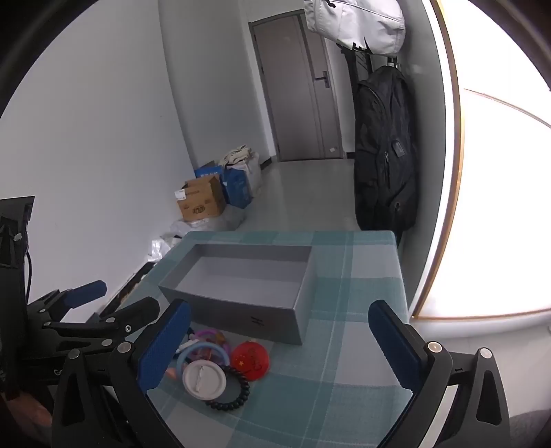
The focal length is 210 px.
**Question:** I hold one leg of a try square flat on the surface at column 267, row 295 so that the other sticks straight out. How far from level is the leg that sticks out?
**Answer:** 87°

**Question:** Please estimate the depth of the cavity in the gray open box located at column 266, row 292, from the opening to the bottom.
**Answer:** 0.06 meters

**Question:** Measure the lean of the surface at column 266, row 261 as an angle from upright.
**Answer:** 5°

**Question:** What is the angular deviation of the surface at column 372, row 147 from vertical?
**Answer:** 4°

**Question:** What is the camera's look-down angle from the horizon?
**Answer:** 28°

